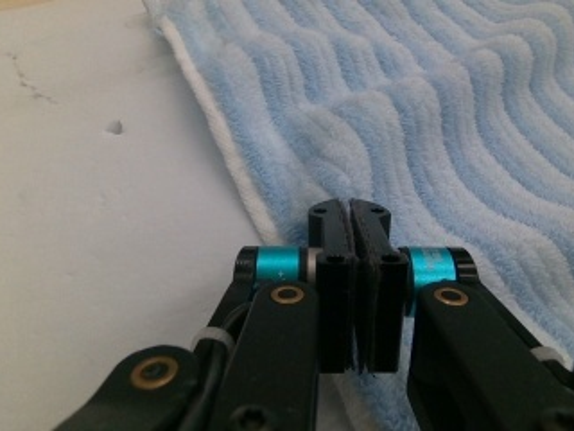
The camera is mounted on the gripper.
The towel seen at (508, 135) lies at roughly fourteen centimetres from the camera.
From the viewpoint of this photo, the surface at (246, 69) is fourteen centimetres away.
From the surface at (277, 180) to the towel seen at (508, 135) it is ten centimetres.
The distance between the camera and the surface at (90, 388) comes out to ten centimetres.
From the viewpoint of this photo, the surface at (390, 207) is eleven centimetres away.
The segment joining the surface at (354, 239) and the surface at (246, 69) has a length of nine centimetres.
